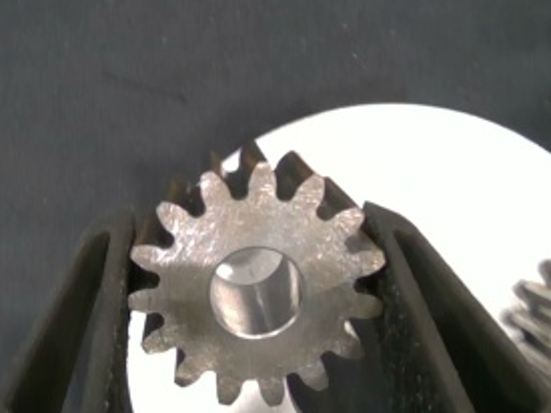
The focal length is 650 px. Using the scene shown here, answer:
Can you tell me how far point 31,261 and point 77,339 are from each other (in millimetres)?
103

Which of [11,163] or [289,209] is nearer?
[289,209]

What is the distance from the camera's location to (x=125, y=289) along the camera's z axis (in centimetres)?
10.0

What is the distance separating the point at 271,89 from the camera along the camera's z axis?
0.595 ft

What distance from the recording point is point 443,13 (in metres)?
0.18

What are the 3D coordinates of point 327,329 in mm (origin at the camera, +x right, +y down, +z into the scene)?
(8, 20, 105)

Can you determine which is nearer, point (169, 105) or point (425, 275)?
point (425, 275)

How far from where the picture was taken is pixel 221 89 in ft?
0.59

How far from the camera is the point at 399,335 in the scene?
0.10 metres

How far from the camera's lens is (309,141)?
0.583 ft

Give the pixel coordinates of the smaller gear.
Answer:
(259,287)

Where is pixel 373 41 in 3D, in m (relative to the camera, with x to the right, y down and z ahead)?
(0.025, -0.043, 0.181)

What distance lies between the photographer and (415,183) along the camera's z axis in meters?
0.18

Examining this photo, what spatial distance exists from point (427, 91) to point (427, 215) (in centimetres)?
3.3

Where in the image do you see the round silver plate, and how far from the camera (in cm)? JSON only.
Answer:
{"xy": [439, 175], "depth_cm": 17.8}

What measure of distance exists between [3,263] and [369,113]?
0.369 ft

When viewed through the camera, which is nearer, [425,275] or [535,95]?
[425,275]

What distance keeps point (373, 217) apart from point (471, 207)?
69mm

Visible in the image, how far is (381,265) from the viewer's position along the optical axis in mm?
106
